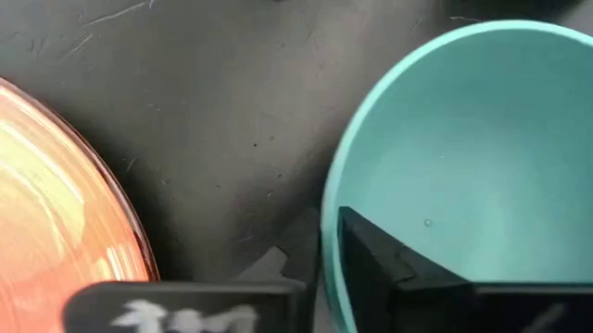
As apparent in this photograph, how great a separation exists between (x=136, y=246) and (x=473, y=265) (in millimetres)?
157

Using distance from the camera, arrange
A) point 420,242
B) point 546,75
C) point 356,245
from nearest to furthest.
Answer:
point 356,245 < point 546,75 < point 420,242

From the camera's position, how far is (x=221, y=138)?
0.161 meters

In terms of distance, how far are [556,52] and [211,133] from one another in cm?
15.5

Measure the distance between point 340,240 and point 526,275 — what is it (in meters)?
0.111

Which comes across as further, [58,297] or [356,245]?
[58,297]

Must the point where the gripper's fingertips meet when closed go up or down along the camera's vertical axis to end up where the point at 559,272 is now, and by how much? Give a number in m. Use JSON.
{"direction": "down", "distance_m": 0.030}

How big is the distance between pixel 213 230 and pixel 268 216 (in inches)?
1.14

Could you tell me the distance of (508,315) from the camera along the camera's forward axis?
3.5 centimetres

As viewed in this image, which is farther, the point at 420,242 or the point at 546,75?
the point at 420,242

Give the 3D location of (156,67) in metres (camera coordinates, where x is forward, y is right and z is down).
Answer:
(0.161, -0.077, -0.055)

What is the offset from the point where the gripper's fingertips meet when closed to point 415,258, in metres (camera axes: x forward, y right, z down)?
(-0.042, 0.016, 0.002)

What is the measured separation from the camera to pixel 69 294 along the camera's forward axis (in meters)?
0.131

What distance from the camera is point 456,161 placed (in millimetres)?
149

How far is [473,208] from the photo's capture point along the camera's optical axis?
0.151m

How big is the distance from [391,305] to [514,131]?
0.126 metres

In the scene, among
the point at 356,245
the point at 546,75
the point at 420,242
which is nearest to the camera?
the point at 356,245

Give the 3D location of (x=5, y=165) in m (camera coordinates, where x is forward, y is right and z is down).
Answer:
(0.130, -0.129, -0.001)

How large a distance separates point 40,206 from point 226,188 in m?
0.082

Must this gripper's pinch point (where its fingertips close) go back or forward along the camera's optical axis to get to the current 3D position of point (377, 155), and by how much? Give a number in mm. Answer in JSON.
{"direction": "forward", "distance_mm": 29}

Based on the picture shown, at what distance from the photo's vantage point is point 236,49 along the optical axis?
168 millimetres

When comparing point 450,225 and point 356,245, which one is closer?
point 356,245

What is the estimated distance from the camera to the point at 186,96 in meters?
0.161

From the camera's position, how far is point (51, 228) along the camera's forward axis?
0.133m

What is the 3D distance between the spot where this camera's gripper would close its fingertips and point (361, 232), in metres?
0.028

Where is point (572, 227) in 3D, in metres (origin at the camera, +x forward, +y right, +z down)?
(0.136, 0.126, 0.027)

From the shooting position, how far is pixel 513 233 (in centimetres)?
14.6
